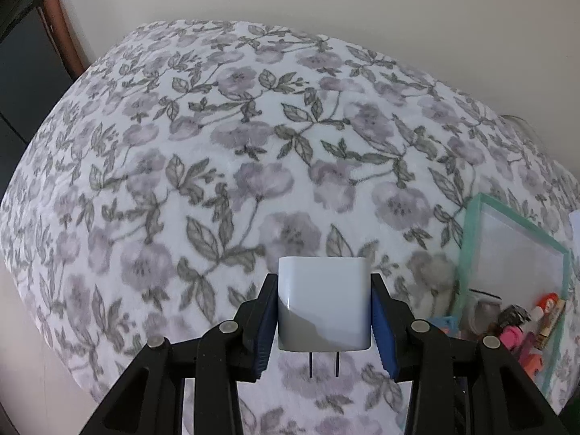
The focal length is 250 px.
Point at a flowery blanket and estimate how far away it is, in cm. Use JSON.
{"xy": [242, 166], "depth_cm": 26.9}
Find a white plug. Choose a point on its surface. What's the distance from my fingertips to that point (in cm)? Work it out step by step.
Where the fingertips would meet: at (320, 281), depth ~ 13.1 cm
White plug: at (323, 309), depth ~ 9.7 cm
Forward = object depth - fingertip depth = 9.7 - 13.1 = -3.4 cm
Right of the fingertips ~ 0.1 cm
Down from the fingertips ~ 0.3 cm
Straight-line distance = sqrt(forward**2 + right**2 + down**2) = sqrt((-3.4)**2 + 0.1**2 + 0.3**2) = 3.4 cm
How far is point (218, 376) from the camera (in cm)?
5.2
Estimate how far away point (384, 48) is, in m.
0.386
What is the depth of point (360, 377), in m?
0.205
